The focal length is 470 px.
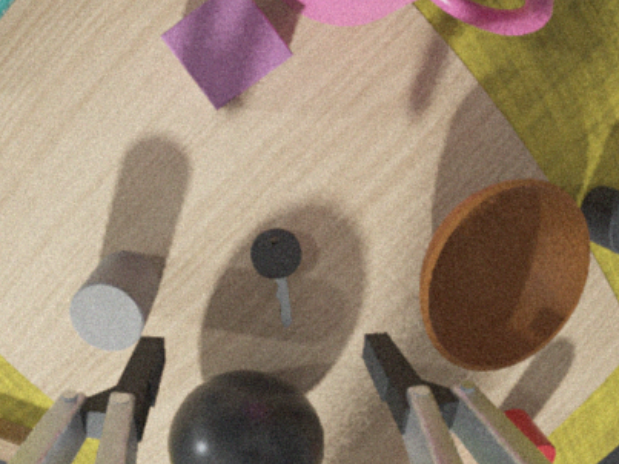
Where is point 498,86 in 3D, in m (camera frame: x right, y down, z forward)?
(0.094, -0.068, 0.212)

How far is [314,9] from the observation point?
17.2cm

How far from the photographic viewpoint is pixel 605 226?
215 millimetres

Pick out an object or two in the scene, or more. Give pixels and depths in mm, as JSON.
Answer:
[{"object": "block", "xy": [226, 45], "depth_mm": 156}, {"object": "ball", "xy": [246, 444], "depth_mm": 171}, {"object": "key", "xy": [277, 263], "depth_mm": 214}, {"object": "cylinder", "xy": [115, 301], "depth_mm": 171}, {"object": "bowl", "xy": [504, 274], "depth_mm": 235}]

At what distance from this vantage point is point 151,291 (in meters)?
0.19

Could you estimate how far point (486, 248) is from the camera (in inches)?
9.00

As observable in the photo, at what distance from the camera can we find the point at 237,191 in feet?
0.68

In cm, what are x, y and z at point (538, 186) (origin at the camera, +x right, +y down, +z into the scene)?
(10.0, -1.7, 18.9)

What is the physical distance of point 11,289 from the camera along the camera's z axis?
8.01 inches

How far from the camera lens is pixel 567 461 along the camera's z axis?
302 millimetres

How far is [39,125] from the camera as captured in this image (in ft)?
0.60
